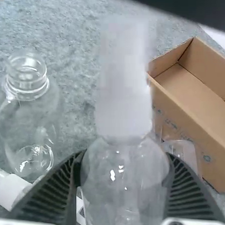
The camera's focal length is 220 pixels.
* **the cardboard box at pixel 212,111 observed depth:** 30.0 cm
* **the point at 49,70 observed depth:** 25.6 cm
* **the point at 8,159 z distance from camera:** 18.8 cm
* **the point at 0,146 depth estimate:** 19.6 cm
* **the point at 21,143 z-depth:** 18.7 cm
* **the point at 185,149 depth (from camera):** 22.3 cm
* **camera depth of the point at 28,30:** 28.1 cm
